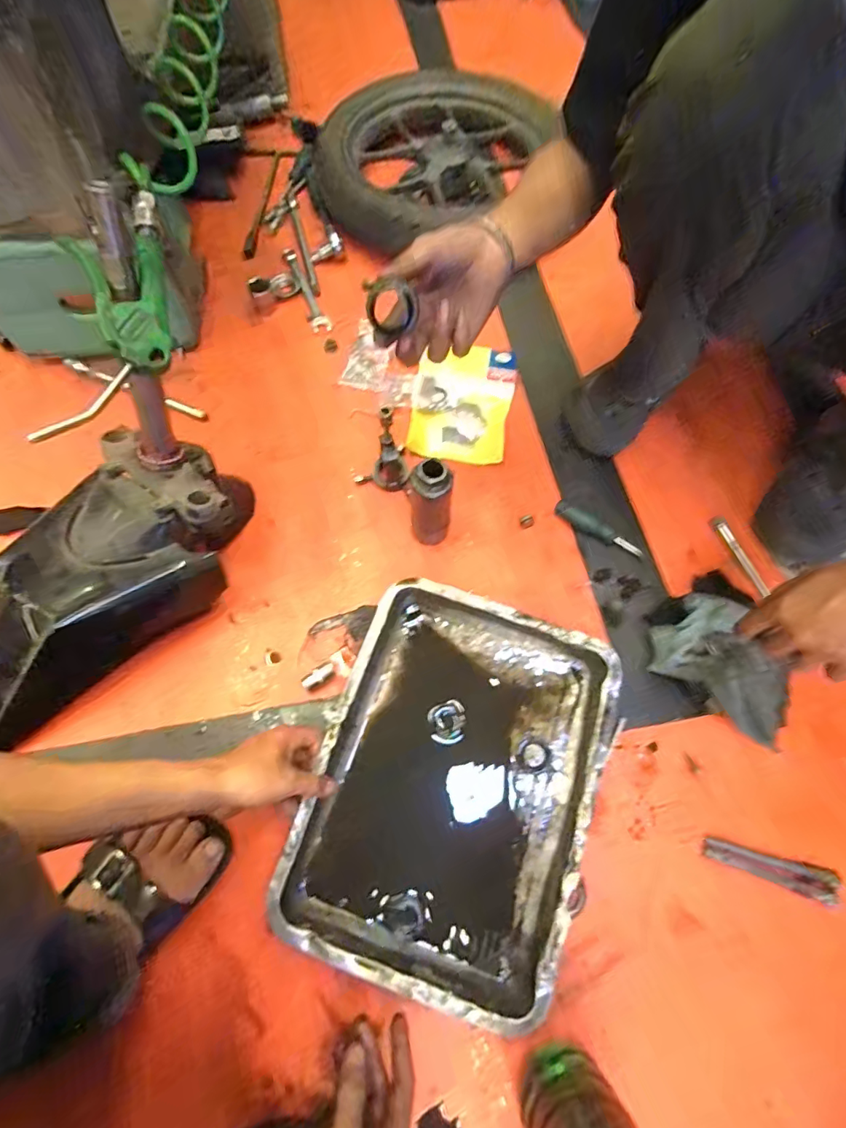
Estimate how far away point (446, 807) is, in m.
0.496
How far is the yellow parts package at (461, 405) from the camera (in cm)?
72.4
